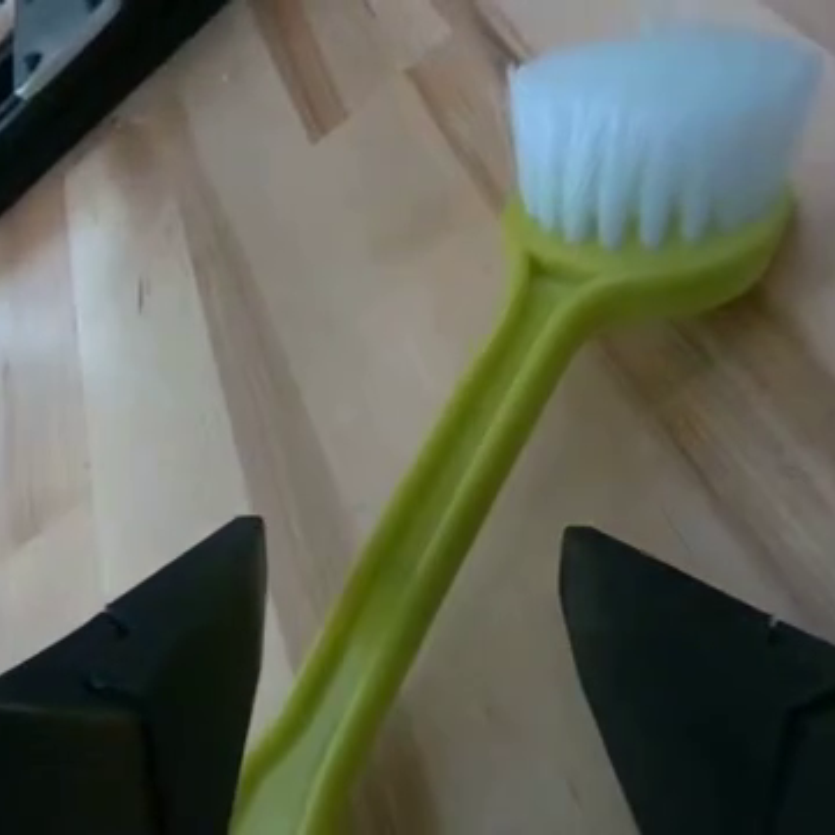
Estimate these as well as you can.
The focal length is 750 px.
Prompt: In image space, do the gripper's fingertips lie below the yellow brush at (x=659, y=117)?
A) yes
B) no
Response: A) yes

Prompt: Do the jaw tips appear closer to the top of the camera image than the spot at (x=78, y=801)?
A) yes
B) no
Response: A) yes

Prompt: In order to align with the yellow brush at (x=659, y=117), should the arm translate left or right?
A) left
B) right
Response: B) right

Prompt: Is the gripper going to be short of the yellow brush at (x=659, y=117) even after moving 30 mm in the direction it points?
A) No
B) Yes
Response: A) No

